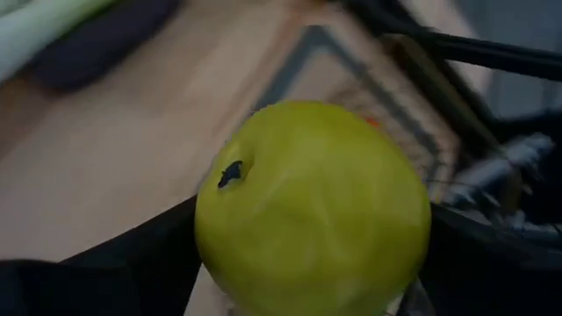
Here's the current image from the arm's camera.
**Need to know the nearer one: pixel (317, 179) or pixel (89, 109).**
Pixel (317, 179) is nearer.

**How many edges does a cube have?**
Twelve

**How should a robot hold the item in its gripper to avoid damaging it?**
Gently but firmly, without squeezing hard

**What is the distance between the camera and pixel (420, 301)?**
38.9 centimetres from the camera.

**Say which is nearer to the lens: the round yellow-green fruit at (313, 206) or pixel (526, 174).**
The round yellow-green fruit at (313, 206), by the look of it.

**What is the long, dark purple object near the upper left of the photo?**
Probably an eggplant

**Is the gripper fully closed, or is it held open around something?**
It is held open around an object between its fingers.

